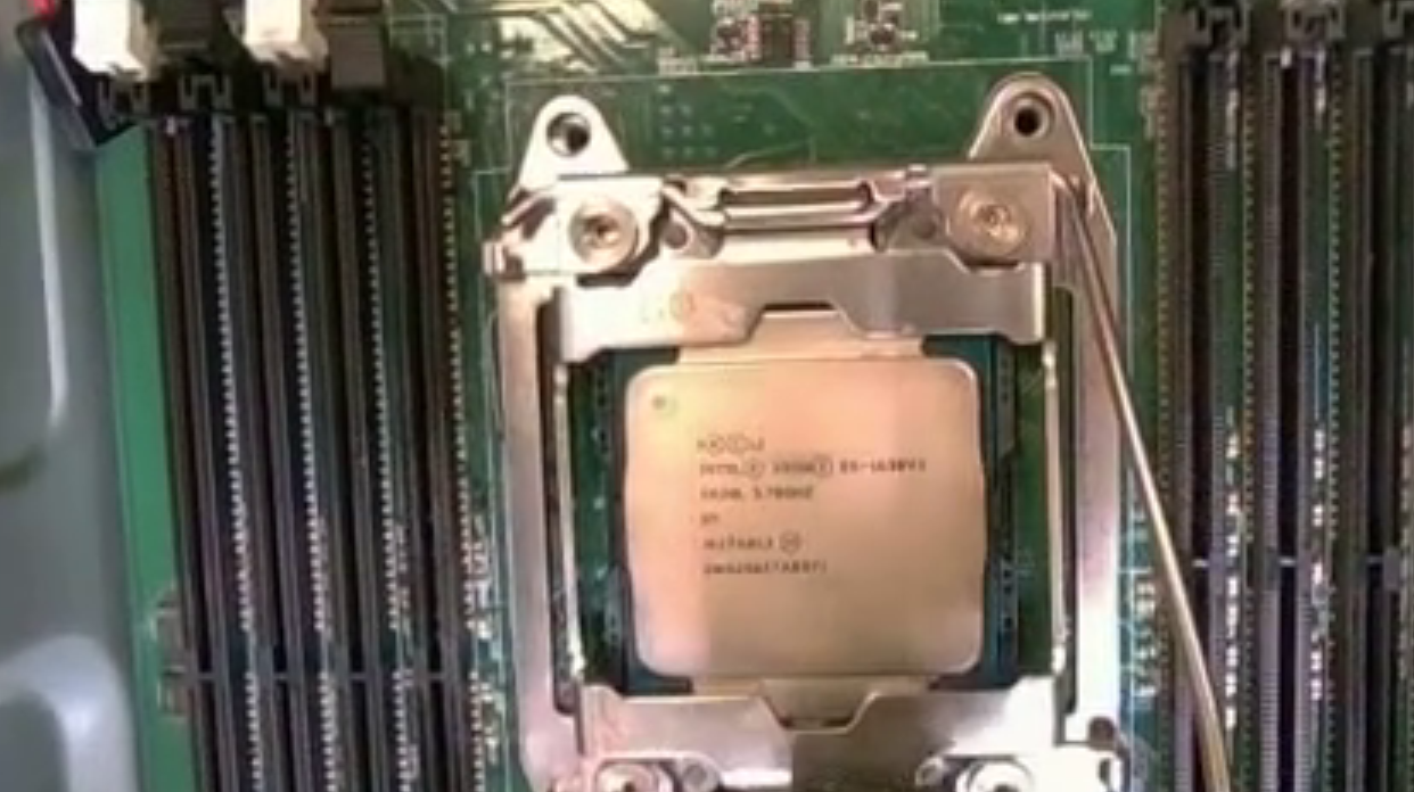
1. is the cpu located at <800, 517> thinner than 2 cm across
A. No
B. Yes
A
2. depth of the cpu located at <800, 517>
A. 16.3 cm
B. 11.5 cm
A
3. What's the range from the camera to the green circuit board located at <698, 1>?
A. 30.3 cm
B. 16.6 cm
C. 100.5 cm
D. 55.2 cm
B
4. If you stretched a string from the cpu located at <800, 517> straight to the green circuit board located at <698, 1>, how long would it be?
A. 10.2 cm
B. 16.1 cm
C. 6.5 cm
C
